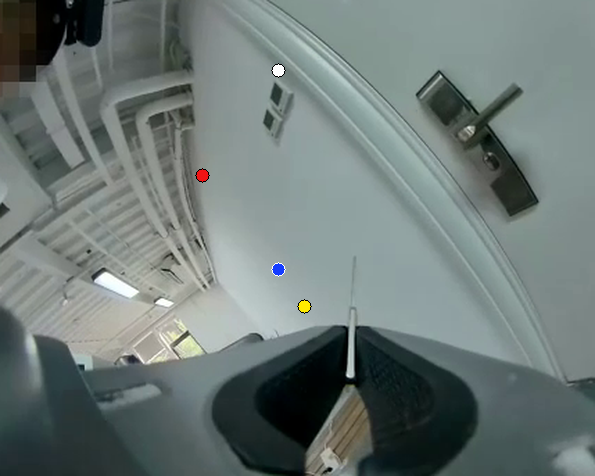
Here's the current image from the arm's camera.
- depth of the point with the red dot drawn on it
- The depth is 170.4cm.
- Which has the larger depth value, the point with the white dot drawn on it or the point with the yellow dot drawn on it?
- the point with the yellow dot drawn on it
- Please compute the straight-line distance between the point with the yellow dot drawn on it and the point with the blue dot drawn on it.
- Best guess: 34.2cm.
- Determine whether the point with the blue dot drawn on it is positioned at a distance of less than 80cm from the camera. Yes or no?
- No
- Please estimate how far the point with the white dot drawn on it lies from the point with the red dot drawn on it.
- Approximately 135.3cm.
